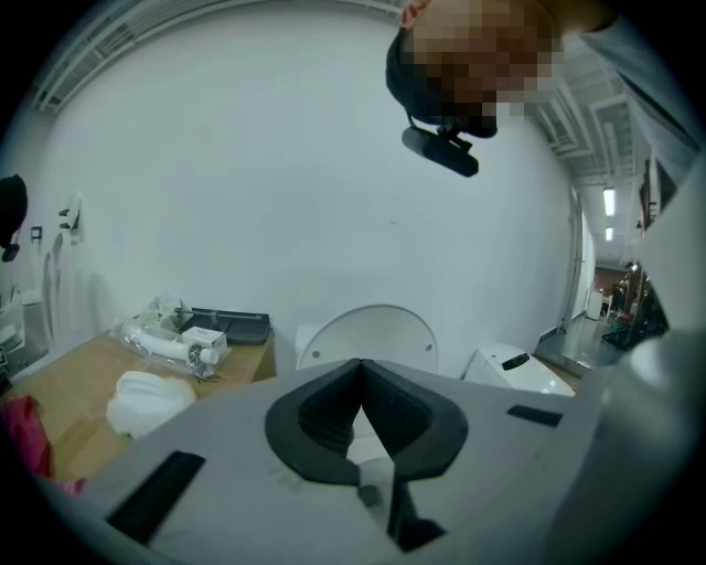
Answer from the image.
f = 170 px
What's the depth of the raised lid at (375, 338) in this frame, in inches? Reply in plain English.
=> The image puts the raised lid at (375, 338) at a depth of 13.6 in.
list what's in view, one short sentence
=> A raised toilet lid, a cardboard box with plastic-wrapped parts and a white bundle on it, some pink material, a white unit on the right, and a person in a black cap with a device clipped on it.
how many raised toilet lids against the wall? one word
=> One
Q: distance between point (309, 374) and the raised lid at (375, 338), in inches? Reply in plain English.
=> The direct distance between point (309, 374) and the raised lid at (375, 338) works out to 10.9 in.
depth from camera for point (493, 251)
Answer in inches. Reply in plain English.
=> The z-distance from the camera to point (493, 251) is 26.5 in.
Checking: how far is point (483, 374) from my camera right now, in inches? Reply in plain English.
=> The scene depth at point (483, 374) is 24.7 in.
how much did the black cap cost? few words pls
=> Can't tell from the photo.
